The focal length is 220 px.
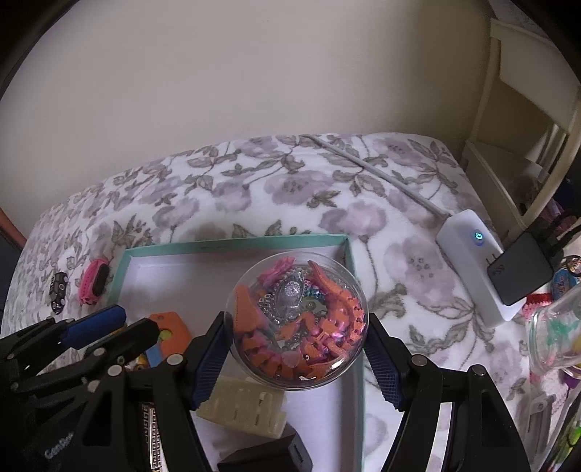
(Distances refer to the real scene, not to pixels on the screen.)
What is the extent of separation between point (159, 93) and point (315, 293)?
0.408 metres

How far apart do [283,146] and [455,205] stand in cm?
25.1

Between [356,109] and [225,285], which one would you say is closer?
[225,285]

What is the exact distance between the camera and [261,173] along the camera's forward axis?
0.273m

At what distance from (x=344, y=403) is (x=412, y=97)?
0.421 m

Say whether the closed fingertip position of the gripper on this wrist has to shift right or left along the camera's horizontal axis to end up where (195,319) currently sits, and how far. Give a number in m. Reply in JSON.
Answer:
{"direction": "left", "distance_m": 0.088}

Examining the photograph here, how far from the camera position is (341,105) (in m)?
0.293

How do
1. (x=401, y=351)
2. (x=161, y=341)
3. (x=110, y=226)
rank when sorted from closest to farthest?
1. (x=401, y=351)
2. (x=161, y=341)
3. (x=110, y=226)

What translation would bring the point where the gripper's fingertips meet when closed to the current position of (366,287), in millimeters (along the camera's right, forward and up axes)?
(60, 53, 10)

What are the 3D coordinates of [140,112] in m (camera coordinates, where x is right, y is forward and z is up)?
(-0.283, 0.274, 0.263)

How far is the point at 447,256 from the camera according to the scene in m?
0.186

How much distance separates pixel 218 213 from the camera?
0.797 feet

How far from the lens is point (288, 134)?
1.039 ft

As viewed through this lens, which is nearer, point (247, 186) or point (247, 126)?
point (247, 186)

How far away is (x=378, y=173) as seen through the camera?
248 mm

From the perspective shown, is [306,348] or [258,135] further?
[258,135]

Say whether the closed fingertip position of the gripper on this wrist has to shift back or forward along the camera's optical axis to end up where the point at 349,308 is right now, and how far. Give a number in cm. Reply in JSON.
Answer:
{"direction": "back", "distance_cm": 3.0}

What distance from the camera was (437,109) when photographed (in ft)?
0.881

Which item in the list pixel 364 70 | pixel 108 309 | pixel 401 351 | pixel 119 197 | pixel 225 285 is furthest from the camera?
pixel 119 197

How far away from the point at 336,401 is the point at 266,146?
0.327m

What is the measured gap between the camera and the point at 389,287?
180 millimetres

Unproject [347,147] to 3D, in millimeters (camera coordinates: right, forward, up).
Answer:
(75, 287, 155)

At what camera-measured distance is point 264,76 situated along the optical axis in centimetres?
25.6

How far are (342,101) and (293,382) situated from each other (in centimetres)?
36.9

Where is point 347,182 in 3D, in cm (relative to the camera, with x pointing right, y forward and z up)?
(6.2, 24.8, 8.7)

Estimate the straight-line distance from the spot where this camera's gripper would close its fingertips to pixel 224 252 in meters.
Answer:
0.101

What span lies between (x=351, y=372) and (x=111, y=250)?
12.95 inches
